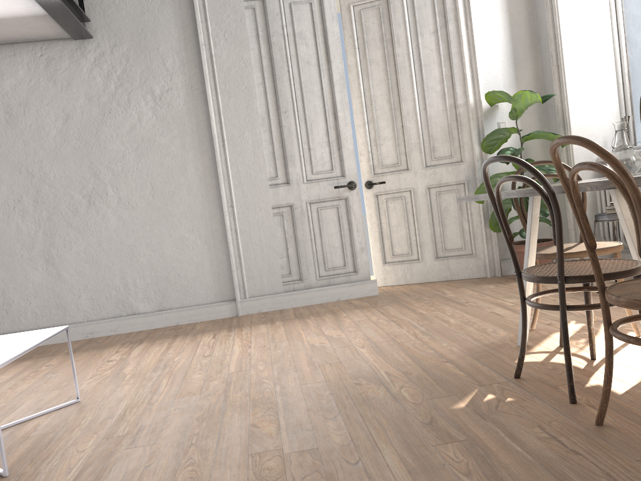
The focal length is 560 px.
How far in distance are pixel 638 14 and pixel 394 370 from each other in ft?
12.3

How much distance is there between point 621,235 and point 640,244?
11.0 feet

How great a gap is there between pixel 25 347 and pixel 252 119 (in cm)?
291

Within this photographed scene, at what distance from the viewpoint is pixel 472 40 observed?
4.91 metres

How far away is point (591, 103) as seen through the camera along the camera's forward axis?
15.5ft

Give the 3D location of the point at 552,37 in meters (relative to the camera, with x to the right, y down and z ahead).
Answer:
(1.98, -1.77, 4.74)

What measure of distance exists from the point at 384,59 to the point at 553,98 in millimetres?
1545

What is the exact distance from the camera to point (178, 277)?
4.73m

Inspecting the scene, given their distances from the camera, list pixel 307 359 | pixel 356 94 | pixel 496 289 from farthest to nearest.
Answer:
pixel 356 94
pixel 496 289
pixel 307 359

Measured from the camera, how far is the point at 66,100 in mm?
4557

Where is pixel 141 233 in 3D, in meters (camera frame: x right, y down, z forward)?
(-1.51, -0.10, 4.68)

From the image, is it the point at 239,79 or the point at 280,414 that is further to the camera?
the point at 239,79

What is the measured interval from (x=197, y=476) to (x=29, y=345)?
3.53 feet

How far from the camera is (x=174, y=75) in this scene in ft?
15.3

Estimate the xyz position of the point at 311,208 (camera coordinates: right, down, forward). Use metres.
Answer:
(-0.08, -0.33, 4.88)

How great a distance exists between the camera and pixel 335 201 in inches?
193

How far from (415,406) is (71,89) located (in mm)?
3900

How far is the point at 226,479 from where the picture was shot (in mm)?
1755

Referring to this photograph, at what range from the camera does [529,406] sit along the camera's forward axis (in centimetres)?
201

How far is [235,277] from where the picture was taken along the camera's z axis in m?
4.76

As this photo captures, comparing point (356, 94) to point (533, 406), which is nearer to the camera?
point (533, 406)

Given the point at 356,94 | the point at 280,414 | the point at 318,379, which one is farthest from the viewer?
the point at 356,94

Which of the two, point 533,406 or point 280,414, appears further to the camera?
point 280,414
